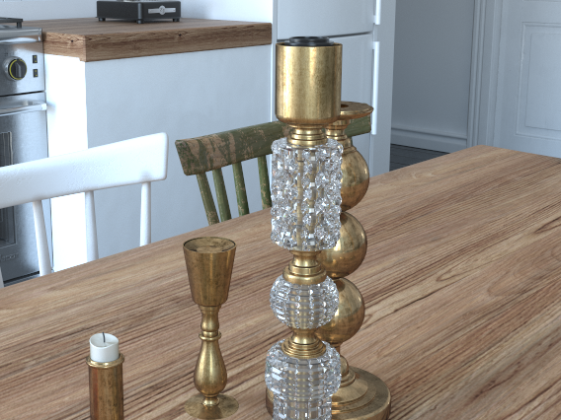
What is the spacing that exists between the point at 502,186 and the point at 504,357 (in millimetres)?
646

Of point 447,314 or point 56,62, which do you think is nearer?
point 447,314

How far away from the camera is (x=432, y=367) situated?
789mm

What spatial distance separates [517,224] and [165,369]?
630 millimetres

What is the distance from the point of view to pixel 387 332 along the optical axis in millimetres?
859

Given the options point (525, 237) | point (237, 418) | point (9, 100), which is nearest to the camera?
point (237, 418)

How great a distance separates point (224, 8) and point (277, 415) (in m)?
2.61

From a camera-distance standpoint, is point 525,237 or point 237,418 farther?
point 525,237

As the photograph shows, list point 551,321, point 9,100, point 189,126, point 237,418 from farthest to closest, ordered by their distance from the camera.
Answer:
point 189,126 → point 9,100 → point 551,321 → point 237,418

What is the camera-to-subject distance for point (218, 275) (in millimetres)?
664

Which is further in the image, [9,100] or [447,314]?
[9,100]

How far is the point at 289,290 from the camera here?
1.69 feet

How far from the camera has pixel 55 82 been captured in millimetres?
2428

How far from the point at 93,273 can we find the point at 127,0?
6.87 feet

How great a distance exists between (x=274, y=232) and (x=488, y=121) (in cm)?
457

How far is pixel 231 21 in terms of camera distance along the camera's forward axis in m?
2.95

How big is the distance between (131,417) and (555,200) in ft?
2.83

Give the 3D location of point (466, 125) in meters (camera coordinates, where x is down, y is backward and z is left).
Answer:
(-0.49, -5.03, -1.07)

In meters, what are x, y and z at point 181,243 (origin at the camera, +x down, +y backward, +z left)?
(0.04, -1.10, 0.13)

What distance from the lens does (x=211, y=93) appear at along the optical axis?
2.73 m

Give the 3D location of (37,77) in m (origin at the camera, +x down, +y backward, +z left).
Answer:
(-0.38, -2.44, 0.70)

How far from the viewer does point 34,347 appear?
2.63 ft

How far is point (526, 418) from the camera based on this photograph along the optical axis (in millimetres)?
706
